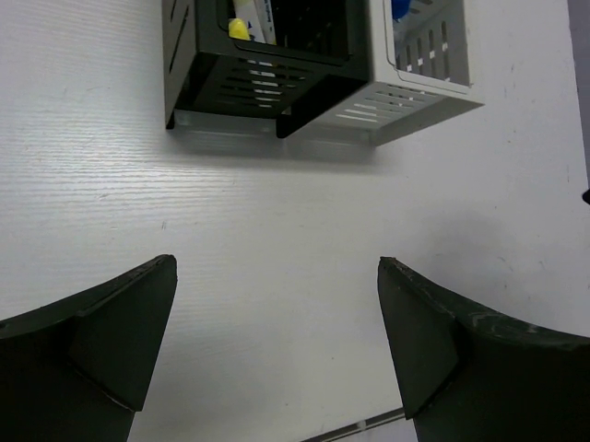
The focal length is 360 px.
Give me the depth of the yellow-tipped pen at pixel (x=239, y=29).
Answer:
19.1 cm
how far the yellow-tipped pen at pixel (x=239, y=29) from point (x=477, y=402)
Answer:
19.5 cm
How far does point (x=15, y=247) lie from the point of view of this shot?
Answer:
24.7 cm
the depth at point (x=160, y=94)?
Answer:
29.6 cm
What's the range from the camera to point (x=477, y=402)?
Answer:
7.0 cm
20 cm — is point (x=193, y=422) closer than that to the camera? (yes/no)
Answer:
no
